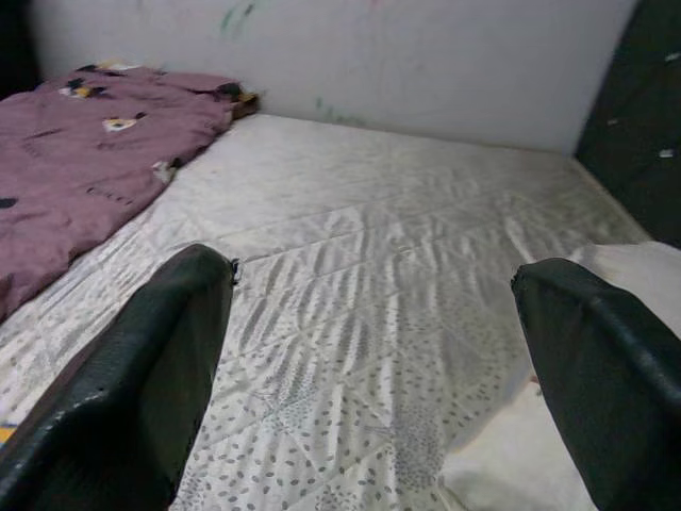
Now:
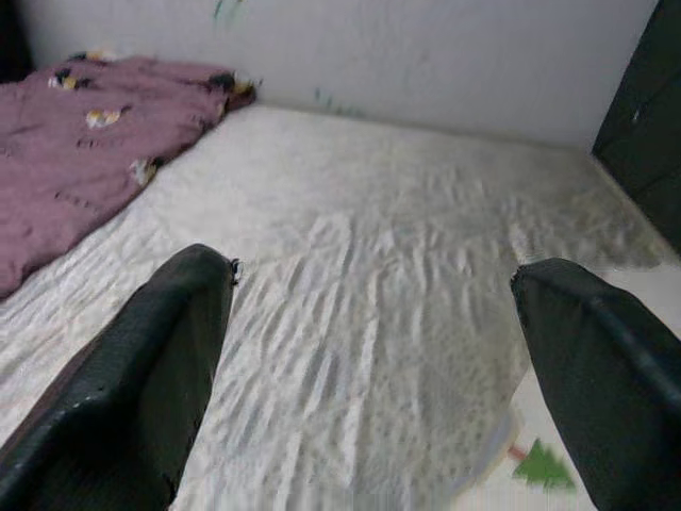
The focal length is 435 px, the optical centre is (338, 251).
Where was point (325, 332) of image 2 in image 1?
[352, 305]
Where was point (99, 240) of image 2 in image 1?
[133, 230]
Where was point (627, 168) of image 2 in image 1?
[606, 168]
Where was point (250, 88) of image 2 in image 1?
[254, 99]
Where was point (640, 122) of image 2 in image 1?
[616, 126]
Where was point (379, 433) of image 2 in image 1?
[410, 385]
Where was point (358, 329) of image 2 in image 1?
[381, 303]
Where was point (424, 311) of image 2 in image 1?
[437, 288]
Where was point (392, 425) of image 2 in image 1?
[421, 379]
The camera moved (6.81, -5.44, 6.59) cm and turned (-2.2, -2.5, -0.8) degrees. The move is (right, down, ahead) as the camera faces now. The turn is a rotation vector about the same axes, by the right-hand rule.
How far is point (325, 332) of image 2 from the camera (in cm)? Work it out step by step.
In image 1: (352, 305)
Lens distortion: small
Corrected for the turn = (352, 305) rotated by (2.2, 2.5, 0.8) degrees = (370, 289)
Disparity in x = 370 - 325 = 45 px
Pixels from centre = 370 - 338 = 32 px
Depth = (focal length * move right - pixels from centre * move ahead) / disparity = (435 * 6.81 - 32 * 6.59) / 45 = (2962.35 - 210.88) / 45 = 2751.47 / 45 = 61.1 cm
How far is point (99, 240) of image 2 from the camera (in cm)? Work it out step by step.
In image 1: (133, 230)
Lens distortion: small
Corrected for the turn = (133, 230) rotated by (2.2, 2.5, 0.8) degrees = (156, 211)
Disparity in x = 156 - 99 = 57 px
Pixels from centre = 156 - 338 = -182 px
Depth = (focal length * move right - pixels from centre * move ahead) / disparity = (435 * 6.81 - (-182) * 6.59) / 57 = (2962.35 - (-1199.38)) / 57 = 4161.73 / 57 = 73.0 cm
